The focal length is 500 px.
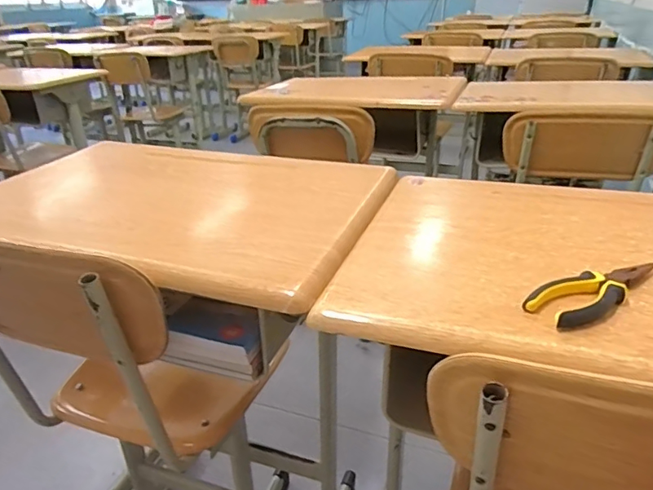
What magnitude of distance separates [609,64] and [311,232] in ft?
6.151

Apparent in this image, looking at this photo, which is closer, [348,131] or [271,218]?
[271,218]

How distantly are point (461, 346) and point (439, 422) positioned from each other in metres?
0.074

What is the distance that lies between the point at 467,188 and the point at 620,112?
0.617 m

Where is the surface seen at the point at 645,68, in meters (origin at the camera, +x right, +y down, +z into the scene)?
(1.281, -0.707, 2.095)

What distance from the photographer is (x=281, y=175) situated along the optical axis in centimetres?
81.4

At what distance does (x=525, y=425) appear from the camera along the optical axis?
0.393 m

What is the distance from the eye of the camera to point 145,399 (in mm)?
602

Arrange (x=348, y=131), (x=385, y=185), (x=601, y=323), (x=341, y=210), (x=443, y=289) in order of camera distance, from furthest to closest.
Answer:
(x=348, y=131), (x=385, y=185), (x=341, y=210), (x=443, y=289), (x=601, y=323)

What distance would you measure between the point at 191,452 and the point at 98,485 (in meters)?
0.654

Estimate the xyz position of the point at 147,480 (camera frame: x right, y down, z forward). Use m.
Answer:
(-0.399, 0.524, 1.080)

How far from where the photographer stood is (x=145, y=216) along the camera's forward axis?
65.6 cm

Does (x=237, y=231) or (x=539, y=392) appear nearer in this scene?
(x=539, y=392)

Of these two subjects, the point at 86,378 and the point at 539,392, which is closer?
the point at 539,392

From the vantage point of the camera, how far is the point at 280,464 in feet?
3.117

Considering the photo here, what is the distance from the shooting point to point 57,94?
2136 mm

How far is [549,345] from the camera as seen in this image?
1.351ft

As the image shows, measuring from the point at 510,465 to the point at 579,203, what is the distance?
0.396m

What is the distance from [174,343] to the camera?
0.582 m

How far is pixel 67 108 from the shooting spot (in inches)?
88.05

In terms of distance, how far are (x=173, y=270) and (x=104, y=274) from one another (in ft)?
0.223

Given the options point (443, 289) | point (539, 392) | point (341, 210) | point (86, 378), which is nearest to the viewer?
point (539, 392)

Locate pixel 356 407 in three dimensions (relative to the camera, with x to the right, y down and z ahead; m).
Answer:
(0.075, 0.410, 1.251)
